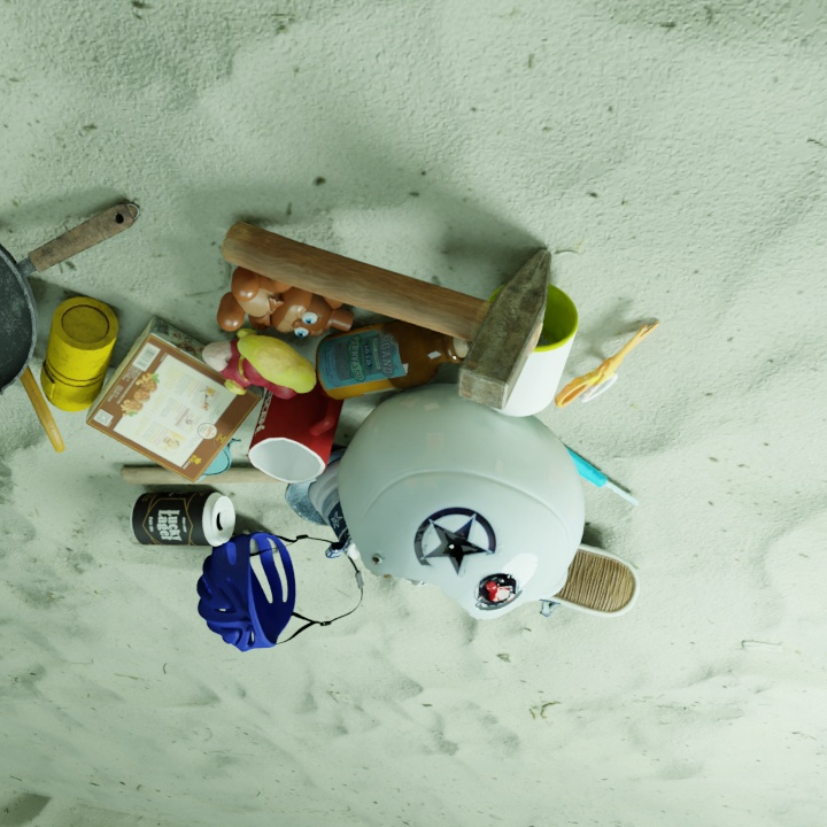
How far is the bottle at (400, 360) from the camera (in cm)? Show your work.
Endpoints: (315, 369), (466, 343)
Real size ~ 15.1 cm
Size in pixels = sqrt((466 - 315)**2 + (369 - 343)**2) = 153 px
Focal length ~ 1050 px
Depth = focal length * real size / size in pixels = 1050 * 15.1 / 153 = 103.6 cm
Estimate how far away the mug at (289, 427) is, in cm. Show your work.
Endpoints: (319, 383), (289, 483)
Real size ~ 11.3 cm
Size in pixels = sqrt((319 - 289)**2 + (483 - 383)**2) = 104 px
Depth = focal length * real size / size in pixels = 1050 * 11.3 / 104 = 114.1 cm
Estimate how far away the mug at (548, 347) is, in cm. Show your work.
Endpoints: (567, 294), (518, 416)
Real size ~ 12.2 cm
Size in pixels = sqrt((567 - 518)**2 + (416 - 294)**2) = 131 px
Depth = focal length * real size / size in pixels = 1050 * 12.2 / 131 = 97.8 cm
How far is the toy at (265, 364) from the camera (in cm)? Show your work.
Endpoints: (202, 357), (313, 368)
Real size ~ 11.4 cm
Size in pixels = sqrt((313 - 202)**2 + (368 - 357)**2) = 112 px
Depth = focal length * real size / size in pixels = 1050 * 11.4 / 112 = 106.9 cm
